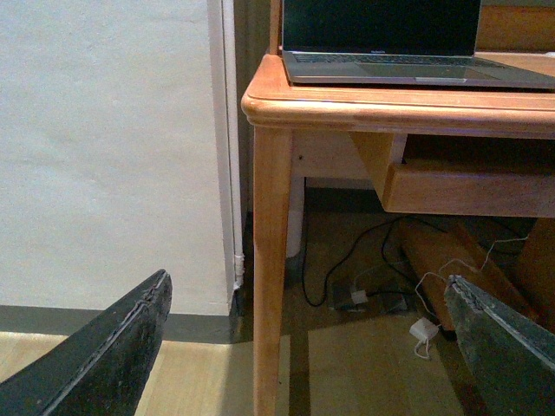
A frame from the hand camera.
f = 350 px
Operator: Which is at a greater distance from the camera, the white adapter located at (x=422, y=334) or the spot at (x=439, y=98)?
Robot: the white adapter located at (x=422, y=334)
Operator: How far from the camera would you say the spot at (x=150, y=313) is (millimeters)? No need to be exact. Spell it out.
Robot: eighty-six millimetres
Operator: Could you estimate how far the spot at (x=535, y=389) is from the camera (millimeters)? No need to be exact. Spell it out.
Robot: seventy-one millimetres
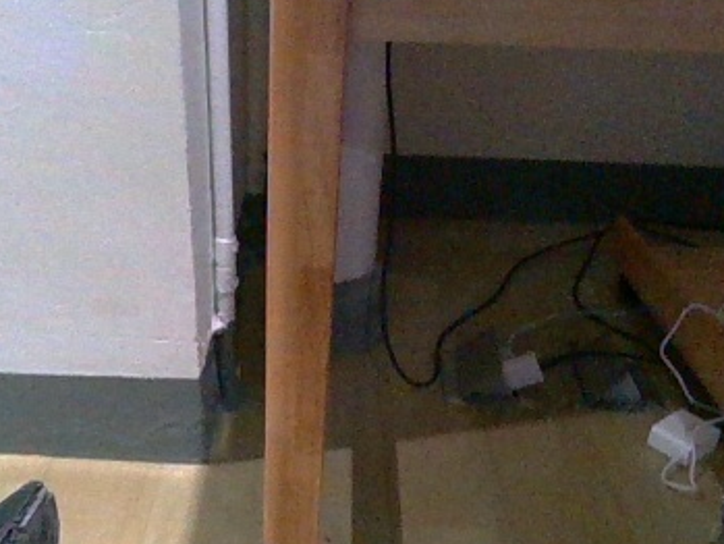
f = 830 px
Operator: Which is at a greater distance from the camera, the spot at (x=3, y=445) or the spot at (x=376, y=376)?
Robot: the spot at (x=376, y=376)
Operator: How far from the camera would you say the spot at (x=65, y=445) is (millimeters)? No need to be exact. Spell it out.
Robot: eight hundred fifty-eight millimetres
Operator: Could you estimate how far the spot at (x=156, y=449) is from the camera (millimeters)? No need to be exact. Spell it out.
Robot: eight hundred sixty-six millimetres
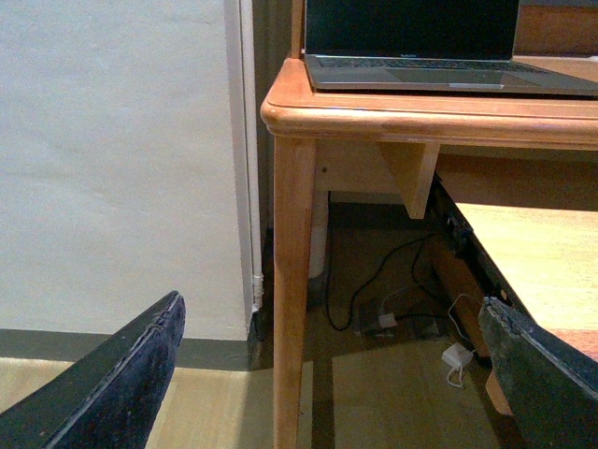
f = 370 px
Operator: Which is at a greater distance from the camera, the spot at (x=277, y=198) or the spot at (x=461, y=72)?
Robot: the spot at (x=461, y=72)
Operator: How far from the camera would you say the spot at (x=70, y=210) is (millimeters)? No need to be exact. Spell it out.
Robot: seven hundred twenty millimetres
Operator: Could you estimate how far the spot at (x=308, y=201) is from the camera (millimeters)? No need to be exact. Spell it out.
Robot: three hundred sixty-three millimetres
